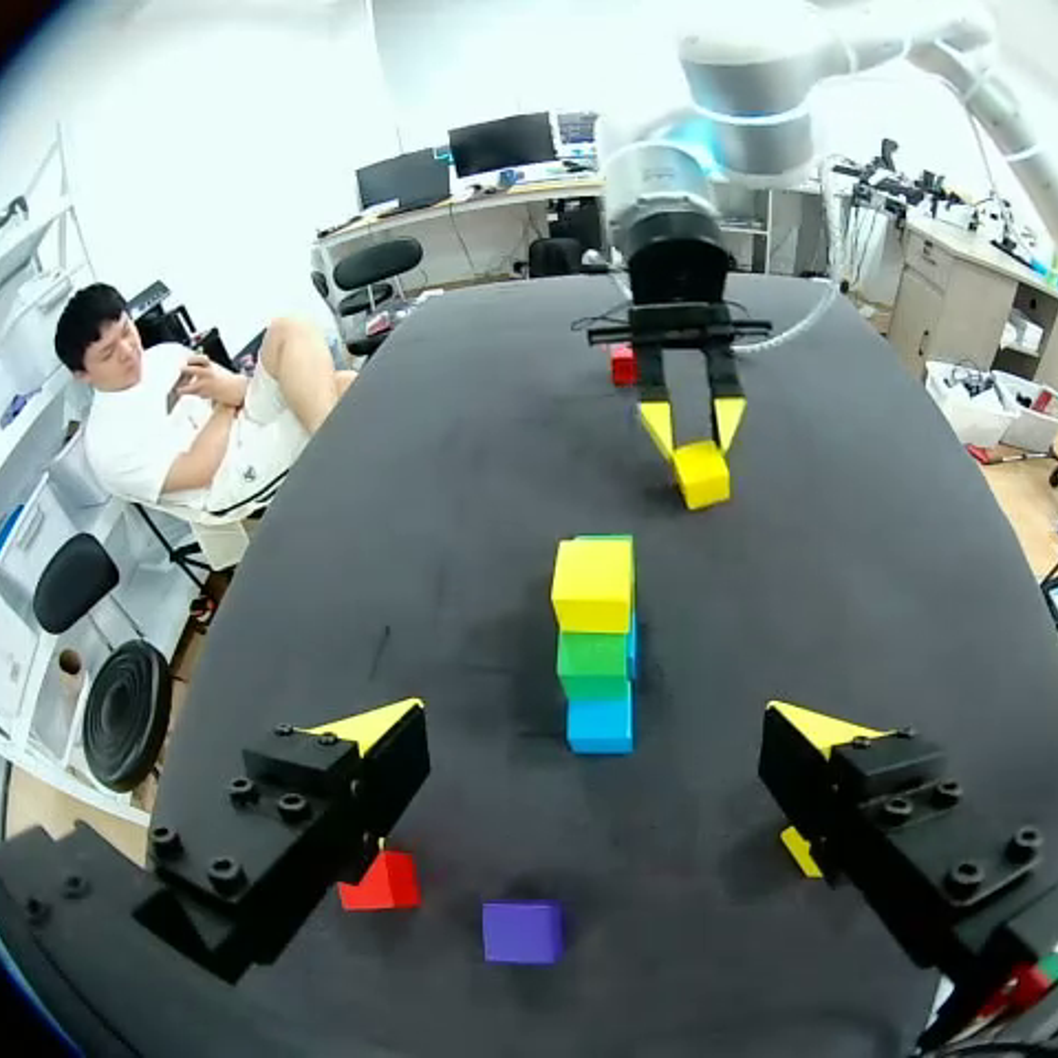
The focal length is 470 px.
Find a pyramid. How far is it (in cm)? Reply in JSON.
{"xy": [596, 642], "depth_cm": 20.1}
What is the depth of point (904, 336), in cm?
159.1
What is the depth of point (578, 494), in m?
0.344
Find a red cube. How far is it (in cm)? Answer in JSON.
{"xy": [380, 880], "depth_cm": 15.8}
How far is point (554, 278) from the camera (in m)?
0.658
